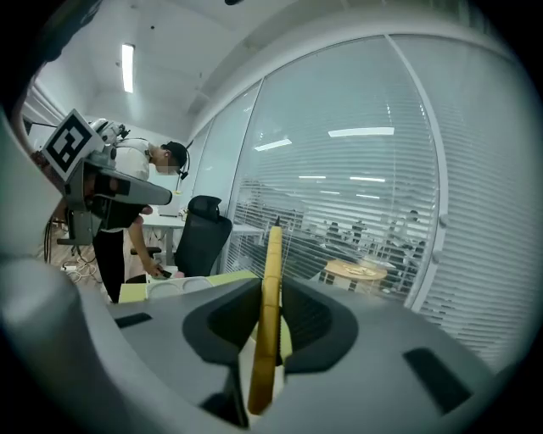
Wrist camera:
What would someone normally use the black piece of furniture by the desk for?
It is an office chair, used for sitting on while working.
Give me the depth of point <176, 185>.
295.7 cm
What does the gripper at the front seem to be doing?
It seems to be holding a slim yellowish stick-like object upright between its black fingers.
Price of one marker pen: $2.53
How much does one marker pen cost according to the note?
$2.53 each
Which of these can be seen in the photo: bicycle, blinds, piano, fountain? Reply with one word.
Blinds
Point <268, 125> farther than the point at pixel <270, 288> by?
62.8 cm
